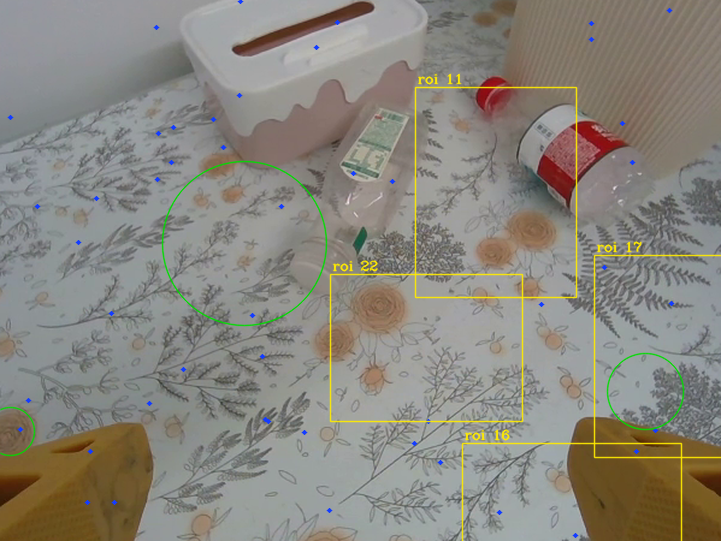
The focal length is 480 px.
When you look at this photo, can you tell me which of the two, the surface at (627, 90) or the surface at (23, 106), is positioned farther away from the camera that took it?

surface at (23, 106)

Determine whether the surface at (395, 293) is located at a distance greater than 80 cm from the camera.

No

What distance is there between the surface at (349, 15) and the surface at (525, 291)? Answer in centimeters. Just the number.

27.5

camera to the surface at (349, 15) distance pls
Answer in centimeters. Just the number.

40.4

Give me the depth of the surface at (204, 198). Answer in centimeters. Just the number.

40.3

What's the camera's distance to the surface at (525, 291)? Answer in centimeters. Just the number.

36.6

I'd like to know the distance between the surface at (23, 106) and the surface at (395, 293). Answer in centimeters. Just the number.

41.8

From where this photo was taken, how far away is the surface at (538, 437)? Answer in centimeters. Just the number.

31.0

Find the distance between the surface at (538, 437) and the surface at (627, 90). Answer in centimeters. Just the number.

26.9

